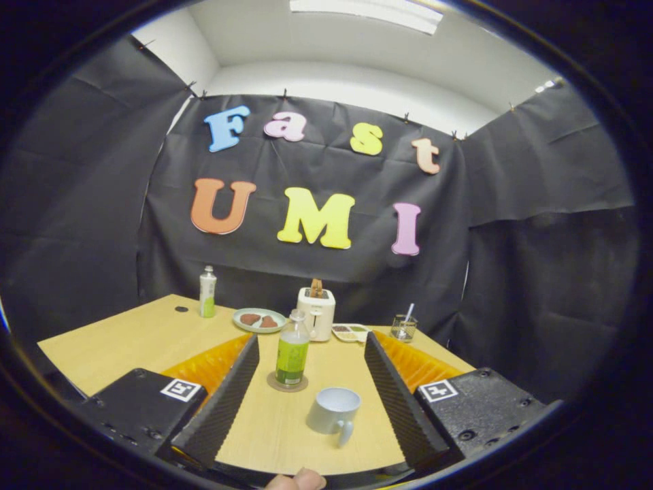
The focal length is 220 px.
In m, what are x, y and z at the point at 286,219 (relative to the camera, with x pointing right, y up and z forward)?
(-0.184, 0.137, 1.006)

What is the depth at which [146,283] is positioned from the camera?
2.590 ft

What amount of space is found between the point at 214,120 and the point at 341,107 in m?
0.784

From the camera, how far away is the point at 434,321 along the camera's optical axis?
3.428ft

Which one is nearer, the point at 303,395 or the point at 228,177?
the point at 303,395

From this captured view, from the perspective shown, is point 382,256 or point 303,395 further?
point 382,256

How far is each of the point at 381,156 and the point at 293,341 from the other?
1.146 meters

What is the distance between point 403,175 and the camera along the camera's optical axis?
1118mm

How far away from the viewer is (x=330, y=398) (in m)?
0.263

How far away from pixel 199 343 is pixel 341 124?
135.9 cm

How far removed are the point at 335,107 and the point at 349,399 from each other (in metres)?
1.516

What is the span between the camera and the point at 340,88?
1.145m

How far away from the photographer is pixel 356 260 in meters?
1.022

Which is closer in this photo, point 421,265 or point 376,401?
point 376,401

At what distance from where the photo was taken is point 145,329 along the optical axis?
41.1 centimetres

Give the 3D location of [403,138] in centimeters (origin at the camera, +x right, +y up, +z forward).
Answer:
(49.1, 76.5, 115.8)

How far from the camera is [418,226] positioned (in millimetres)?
1091

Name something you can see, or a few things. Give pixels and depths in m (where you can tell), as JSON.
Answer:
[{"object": "wooden table", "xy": [140, 339]}, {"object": "clear bottle", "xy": [292, 354]}, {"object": "white cup", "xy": [335, 410], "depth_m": 0.227}, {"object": "white toaster", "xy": [316, 312], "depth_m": 0.660}, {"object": "glass", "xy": [403, 329]}, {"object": "small tray", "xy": [350, 332], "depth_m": 0.751}]
